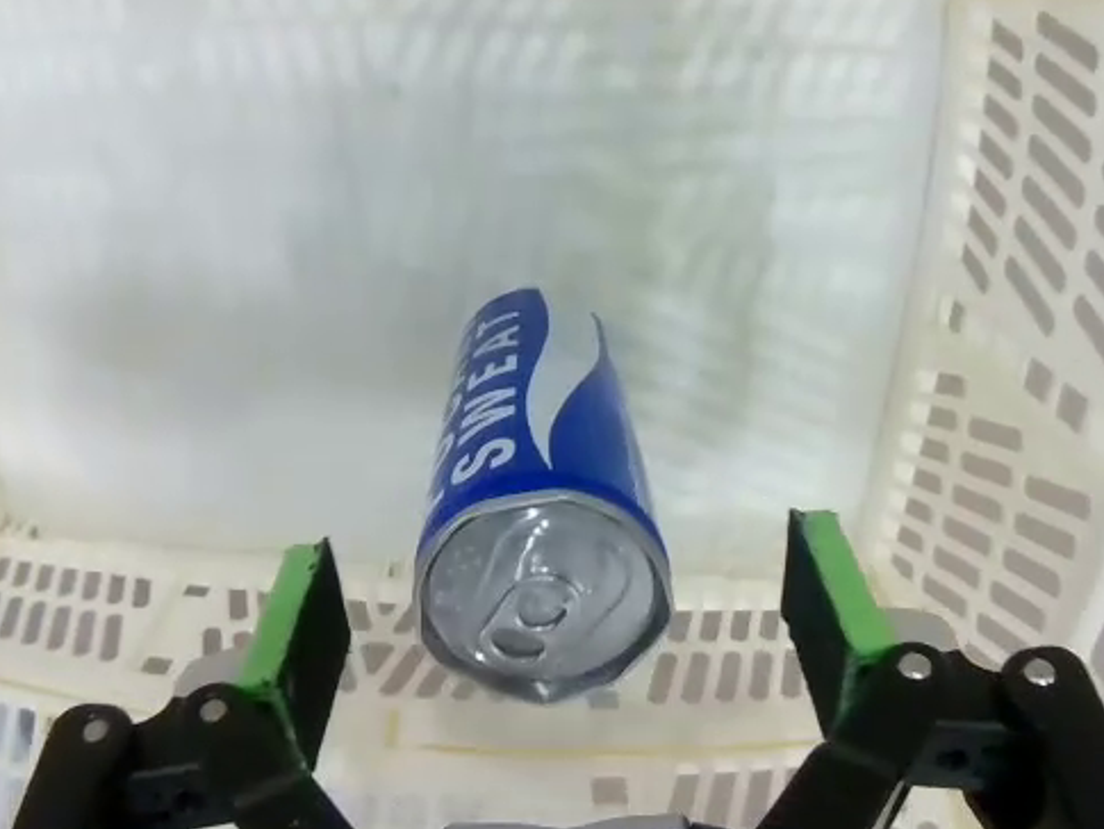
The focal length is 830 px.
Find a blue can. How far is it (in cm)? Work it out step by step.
Location: (545, 595)
Edge pixels: (431, 495), (647, 495)
Apparent size = 647 - 431 = 216 px
Real size: about 4.3 cm
Distance from the camera = focal length * real size / apparent size = 830 * 4.3 / 216 = 16.5 cm
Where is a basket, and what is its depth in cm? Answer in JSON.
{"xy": [201, 83], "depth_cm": 24.7}
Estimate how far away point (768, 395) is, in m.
0.280
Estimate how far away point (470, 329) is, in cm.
26.1
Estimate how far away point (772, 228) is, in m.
0.260
